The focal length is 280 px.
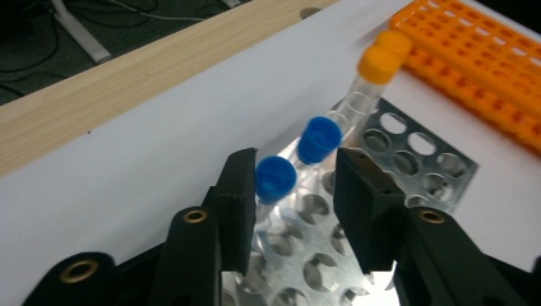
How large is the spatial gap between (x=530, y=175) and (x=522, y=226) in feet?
0.220

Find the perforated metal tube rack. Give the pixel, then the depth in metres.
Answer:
[408,158], 0.184 metres

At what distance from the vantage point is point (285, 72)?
0.318 metres

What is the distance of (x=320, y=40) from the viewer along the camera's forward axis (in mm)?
358

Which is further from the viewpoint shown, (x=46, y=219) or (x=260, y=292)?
(x=46, y=219)

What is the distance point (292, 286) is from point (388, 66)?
122mm

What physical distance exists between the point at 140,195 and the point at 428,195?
20.8 cm

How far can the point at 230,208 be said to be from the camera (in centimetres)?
7.4

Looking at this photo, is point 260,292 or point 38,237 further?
point 38,237

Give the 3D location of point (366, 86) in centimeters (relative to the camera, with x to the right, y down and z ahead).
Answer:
(5.4, -3.8, 15.6)

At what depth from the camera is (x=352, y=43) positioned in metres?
0.363

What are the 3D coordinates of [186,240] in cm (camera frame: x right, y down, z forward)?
(-1.8, 1.9, 6.1)

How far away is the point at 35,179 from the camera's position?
21.7cm

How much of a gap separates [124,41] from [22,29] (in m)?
0.420

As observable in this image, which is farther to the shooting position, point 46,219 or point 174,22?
point 174,22

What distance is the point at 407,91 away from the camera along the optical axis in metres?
0.329

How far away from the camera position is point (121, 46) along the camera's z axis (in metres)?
1.233

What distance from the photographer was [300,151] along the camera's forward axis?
0.342 feet
